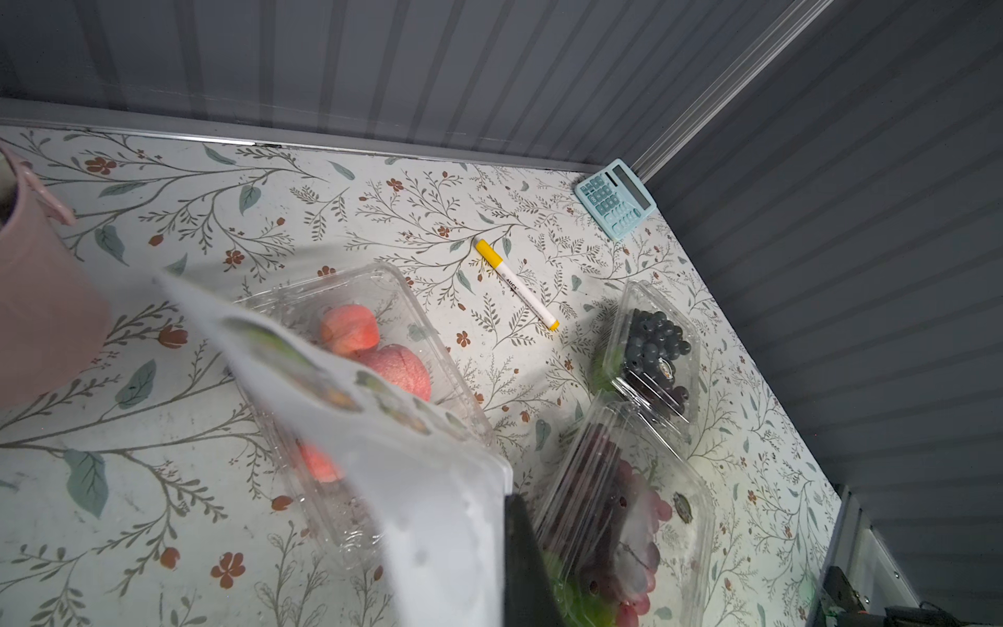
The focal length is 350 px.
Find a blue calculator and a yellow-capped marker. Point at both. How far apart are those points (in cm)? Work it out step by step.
Blue calculator: at (614, 197), depth ≈ 65.0 cm
Yellow-capped marker: at (492, 257), depth ≈ 43.4 cm
Gap across the image ≈ 25.9 cm
Depth gap = 65.0 - 43.4 = 21.6 cm
Straight-line distance = sqrt(gap across the image^2 + depth gap^2) = sqrt(25.9^2 + 21.6^2) = 33.7 cm
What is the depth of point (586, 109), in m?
0.60
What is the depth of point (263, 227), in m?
0.32
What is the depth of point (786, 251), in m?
0.68
